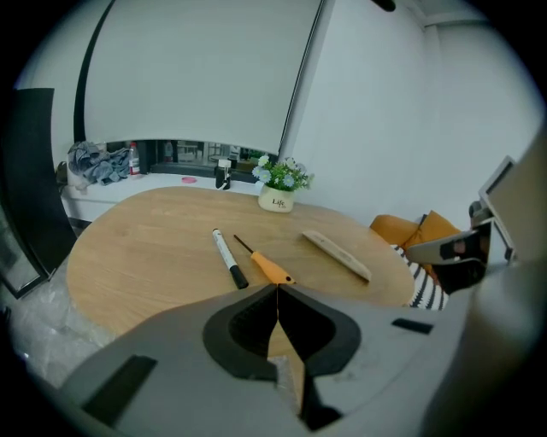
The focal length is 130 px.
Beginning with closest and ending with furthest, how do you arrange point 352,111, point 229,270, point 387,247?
point 229,270
point 387,247
point 352,111

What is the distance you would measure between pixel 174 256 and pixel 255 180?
0.797 meters

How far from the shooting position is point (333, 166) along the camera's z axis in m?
0.637

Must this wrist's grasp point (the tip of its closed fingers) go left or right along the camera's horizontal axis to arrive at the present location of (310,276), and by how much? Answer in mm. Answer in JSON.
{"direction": "right", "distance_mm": 60}

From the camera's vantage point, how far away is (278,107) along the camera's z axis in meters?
0.555

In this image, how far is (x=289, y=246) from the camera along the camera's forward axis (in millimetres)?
295

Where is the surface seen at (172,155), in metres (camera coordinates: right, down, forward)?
(-0.896, -0.553, 0.880)

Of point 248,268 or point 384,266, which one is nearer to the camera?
point 248,268

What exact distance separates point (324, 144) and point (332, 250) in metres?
0.546

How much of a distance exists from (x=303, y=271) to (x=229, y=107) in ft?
2.640

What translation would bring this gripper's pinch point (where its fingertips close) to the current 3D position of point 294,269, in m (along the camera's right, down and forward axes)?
(0.029, 0.044, 0.127)

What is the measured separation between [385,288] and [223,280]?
1.154 ft

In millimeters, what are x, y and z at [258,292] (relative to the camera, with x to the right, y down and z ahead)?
(-13, 56, 90)

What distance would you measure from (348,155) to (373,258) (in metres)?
0.565

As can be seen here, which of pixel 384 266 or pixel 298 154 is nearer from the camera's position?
pixel 384 266

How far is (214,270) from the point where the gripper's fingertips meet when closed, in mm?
137

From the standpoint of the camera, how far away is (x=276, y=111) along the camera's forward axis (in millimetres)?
566

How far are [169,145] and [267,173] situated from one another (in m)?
1.104

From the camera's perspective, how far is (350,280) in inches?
9.33

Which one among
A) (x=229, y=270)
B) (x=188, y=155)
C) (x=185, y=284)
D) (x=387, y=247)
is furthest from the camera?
(x=188, y=155)

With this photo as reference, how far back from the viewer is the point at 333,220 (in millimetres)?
498

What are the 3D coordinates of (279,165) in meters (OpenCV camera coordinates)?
(0.011, -0.153, 0.348)

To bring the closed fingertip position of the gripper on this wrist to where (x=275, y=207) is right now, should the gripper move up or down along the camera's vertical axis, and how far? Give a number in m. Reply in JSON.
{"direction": "up", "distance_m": 0.090}

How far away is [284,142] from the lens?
0.664m

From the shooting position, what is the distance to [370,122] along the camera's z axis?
530 millimetres

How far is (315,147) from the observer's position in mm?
576

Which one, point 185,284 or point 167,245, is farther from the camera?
point 167,245
